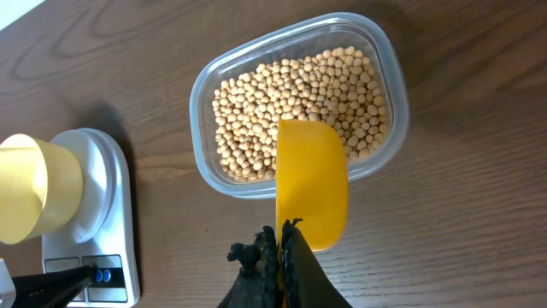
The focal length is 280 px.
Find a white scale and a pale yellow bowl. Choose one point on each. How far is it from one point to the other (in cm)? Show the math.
White scale: at (91, 242), depth: about 33.0 cm
Pale yellow bowl: at (29, 192), depth: about 34.5 cm
Difference across the image: about 10.5 cm
Depth difference = 34.5 - 33.0 = 1.5 cm
Distance = sqrt(difference across the image^2 + depth difference^2) = sqrt(10.5^2 + 1.5^2) = 10.6 cm
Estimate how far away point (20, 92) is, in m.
0.465
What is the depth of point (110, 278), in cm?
32.0
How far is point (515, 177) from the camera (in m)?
0.203
